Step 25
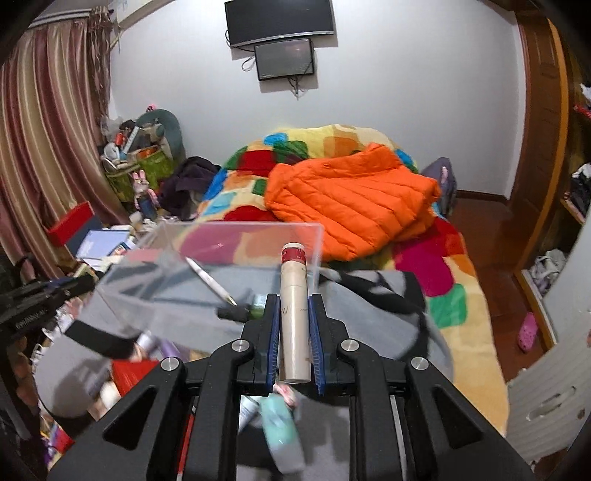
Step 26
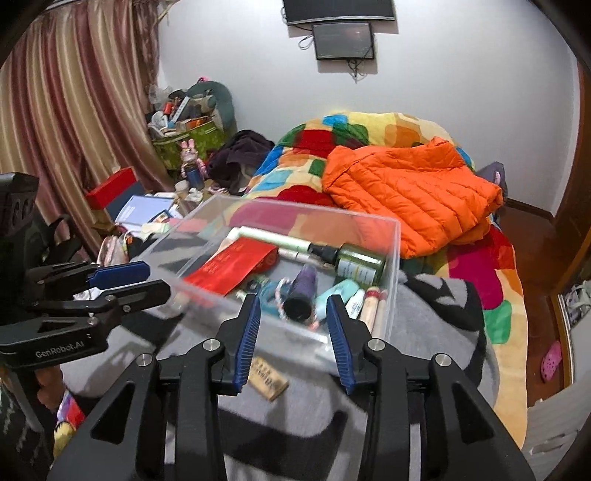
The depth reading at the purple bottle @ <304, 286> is 208 mm.
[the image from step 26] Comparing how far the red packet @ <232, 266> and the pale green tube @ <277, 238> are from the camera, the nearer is the red packet.
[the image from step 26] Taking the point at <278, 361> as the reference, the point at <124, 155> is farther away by 1177 mm.
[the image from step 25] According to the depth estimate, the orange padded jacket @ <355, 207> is 486 mm from the camera.
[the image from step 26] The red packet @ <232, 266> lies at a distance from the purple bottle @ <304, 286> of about 90 mm.
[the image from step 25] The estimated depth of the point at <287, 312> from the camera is 112 mm.
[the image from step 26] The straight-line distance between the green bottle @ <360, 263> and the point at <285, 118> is 1699 mm.
